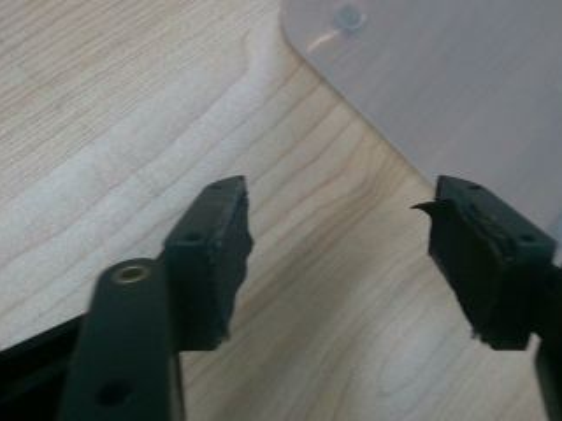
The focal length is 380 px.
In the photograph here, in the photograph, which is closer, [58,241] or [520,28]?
[58,241]

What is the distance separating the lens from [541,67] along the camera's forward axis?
152 millimetres

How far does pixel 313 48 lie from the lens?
0.490 ft

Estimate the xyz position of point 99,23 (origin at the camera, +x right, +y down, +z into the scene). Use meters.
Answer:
(-0.068, -0.071, 0.148)

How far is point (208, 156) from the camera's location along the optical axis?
13.8cm

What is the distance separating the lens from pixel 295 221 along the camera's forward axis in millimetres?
133

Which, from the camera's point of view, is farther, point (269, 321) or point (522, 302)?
point (269, 321)

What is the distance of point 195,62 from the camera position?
0.146m

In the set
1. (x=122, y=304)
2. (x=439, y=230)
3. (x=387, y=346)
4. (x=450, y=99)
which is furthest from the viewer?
(x=450, y=99)

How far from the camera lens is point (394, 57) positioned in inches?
5.92

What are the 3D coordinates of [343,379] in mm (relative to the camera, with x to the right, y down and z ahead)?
(20, 55, 122)

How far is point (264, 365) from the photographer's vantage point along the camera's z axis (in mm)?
122

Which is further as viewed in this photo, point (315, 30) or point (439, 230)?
point (315, 30)

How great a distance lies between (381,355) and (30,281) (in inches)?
4.53

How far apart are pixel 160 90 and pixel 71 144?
36mm

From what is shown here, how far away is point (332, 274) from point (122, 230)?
7.2 centimetres

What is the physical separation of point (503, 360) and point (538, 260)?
2.96 inches

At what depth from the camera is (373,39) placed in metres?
0.152

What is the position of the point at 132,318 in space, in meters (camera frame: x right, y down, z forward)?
(-0.024, 0.018, 0.064)

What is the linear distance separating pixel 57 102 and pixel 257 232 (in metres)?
0.085

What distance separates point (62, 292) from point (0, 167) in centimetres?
4.8

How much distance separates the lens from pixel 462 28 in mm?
155

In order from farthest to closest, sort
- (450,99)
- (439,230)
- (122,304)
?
(450,99), (439,230), (122,304)
